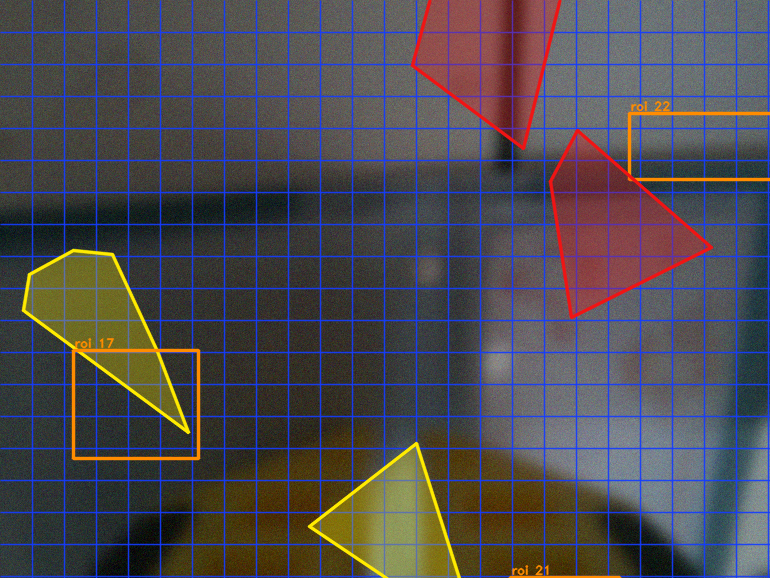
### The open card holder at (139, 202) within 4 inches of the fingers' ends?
Yes.

